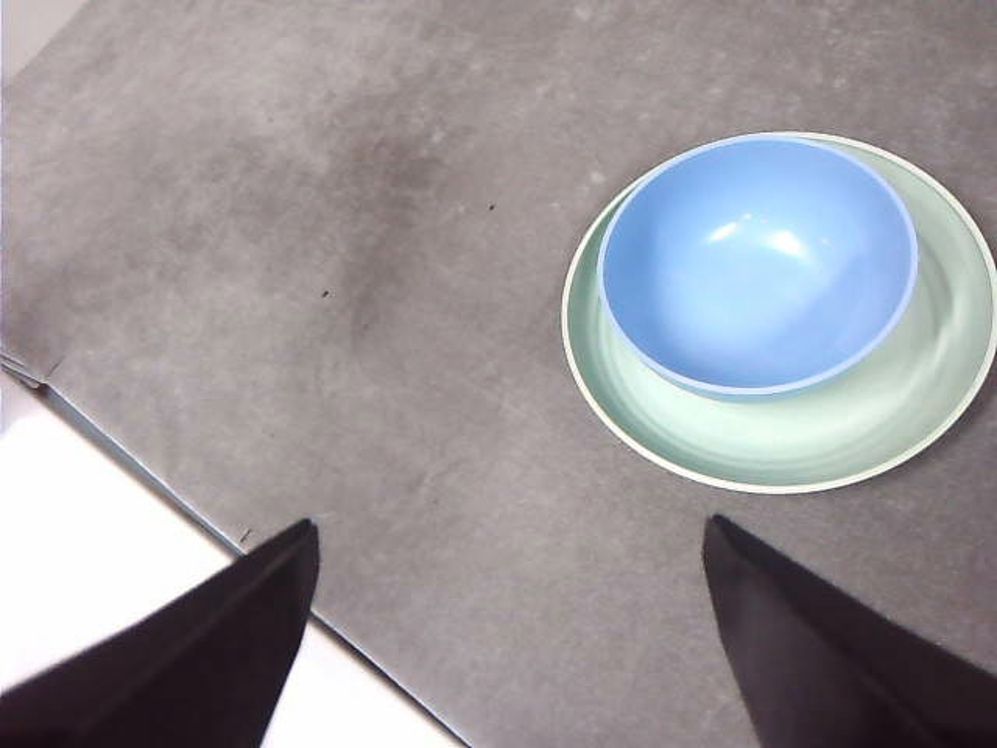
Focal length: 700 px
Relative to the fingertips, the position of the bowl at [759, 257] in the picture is higher.
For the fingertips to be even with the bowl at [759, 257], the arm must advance 10.6 inches.
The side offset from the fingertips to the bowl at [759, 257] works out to 5.2 inches right.
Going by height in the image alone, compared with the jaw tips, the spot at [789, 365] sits higher.
